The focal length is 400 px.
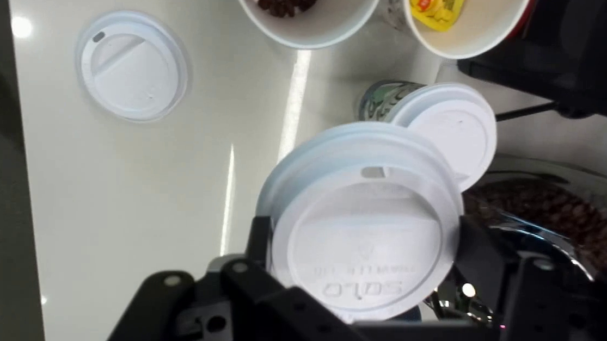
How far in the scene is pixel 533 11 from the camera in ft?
1.036

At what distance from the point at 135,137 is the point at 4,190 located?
1.189m

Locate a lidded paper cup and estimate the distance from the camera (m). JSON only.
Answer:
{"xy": [455, 129], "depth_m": 0.295}

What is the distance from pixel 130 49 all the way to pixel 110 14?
1.23 inches

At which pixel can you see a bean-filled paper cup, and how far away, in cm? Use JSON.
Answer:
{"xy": [336, 17], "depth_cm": 27.5}

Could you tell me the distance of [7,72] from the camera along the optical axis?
110.9 cm

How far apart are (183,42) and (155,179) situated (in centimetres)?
13.4

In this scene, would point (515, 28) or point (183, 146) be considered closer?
point (515, 28)

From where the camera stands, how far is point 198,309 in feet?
0.360

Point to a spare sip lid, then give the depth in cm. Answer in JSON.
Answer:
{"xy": [132, 69], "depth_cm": 32.4}

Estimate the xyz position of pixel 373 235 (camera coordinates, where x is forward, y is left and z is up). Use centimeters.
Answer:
(15.7, -2.7, -2.6)

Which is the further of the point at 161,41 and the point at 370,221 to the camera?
the point at 161,41

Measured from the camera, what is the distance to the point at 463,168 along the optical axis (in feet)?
1.021

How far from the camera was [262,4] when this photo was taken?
0.322m

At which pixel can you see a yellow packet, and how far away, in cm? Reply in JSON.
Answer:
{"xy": [446, 7], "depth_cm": 33.6}

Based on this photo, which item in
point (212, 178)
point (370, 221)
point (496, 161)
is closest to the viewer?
point (370, 221)

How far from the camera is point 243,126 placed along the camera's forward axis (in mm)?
387

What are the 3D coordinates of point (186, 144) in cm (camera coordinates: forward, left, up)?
(38.2, 11.2, 2.5)

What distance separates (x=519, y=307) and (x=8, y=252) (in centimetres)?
165.6

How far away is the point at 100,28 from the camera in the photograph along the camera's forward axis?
31.3 centimetres

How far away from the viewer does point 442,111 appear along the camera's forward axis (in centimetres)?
28.5

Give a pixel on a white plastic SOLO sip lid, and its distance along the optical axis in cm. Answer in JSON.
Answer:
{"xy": [366, 241], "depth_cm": 15.8}
